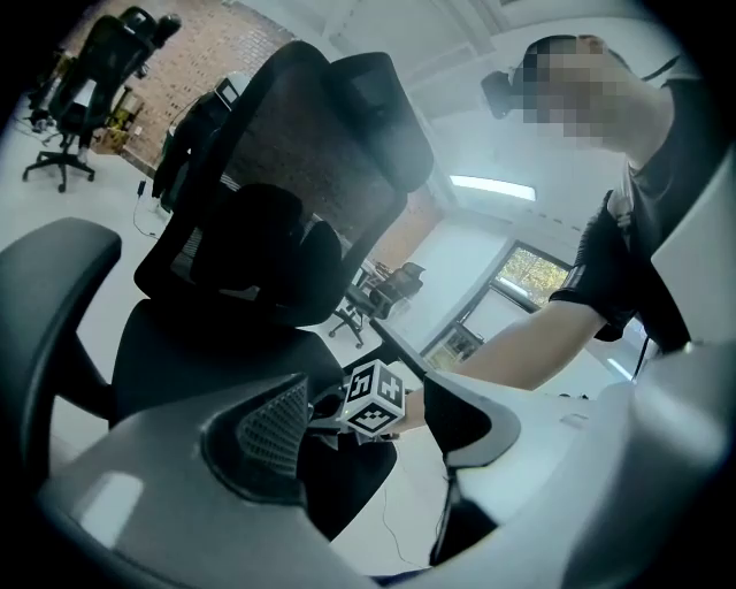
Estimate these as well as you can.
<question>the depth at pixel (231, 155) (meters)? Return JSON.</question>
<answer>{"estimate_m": 0.185}</answer>
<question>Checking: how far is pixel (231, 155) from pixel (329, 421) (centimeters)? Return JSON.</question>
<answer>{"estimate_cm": 45.2}</answer>
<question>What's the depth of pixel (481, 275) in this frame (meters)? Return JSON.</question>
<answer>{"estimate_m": 2.227}</answer>
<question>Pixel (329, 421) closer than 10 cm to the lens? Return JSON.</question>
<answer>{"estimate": false}</answer>
